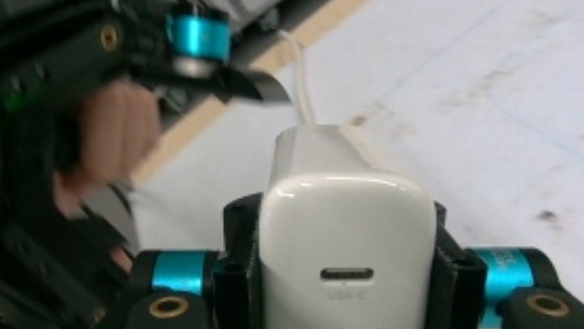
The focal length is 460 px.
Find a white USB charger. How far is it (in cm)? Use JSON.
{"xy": [342, 226], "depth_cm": 7.7}
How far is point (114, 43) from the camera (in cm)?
13.2
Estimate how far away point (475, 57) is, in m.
0.351
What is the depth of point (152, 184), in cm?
47.2
